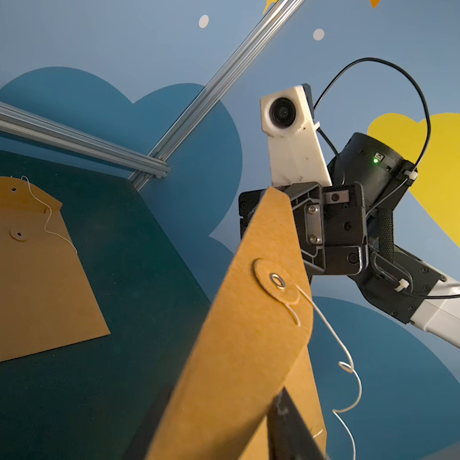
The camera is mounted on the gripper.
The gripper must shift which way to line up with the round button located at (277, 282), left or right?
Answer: It's right for the round button located at (277, 282).
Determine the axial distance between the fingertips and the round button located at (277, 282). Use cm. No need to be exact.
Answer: About 2 centimetres along the axis.
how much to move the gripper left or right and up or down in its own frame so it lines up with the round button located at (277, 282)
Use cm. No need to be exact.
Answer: You'd move 2 centimetres right and 2 centimetres up.
